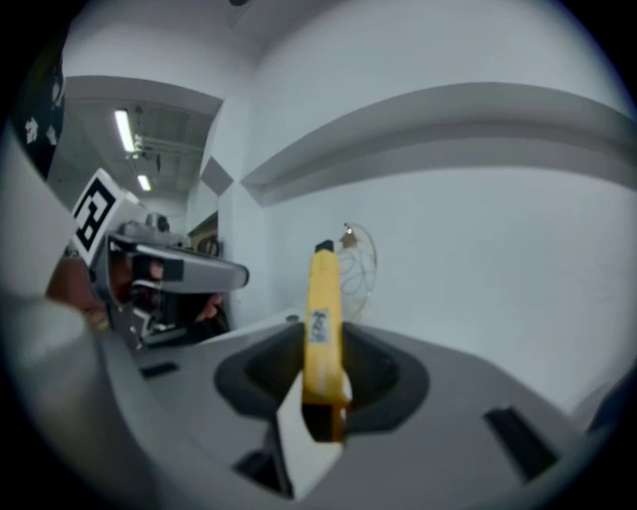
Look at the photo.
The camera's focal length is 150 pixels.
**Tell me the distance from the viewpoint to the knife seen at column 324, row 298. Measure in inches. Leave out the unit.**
4.7

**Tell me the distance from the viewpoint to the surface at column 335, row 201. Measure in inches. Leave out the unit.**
22.3

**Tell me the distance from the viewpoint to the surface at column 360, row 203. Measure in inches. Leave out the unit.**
19.9

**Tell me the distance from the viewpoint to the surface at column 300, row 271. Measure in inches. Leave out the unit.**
28.9

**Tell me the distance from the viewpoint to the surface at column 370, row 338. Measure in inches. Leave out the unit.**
3.2

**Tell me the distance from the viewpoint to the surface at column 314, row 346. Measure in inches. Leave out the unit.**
4.0

